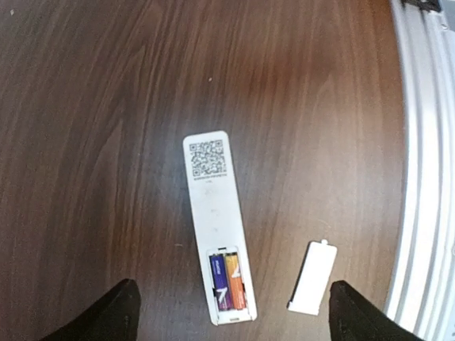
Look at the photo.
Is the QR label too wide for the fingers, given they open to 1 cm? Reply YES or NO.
YES
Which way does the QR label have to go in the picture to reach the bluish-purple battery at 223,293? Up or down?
down
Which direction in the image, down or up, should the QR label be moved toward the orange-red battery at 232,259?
down
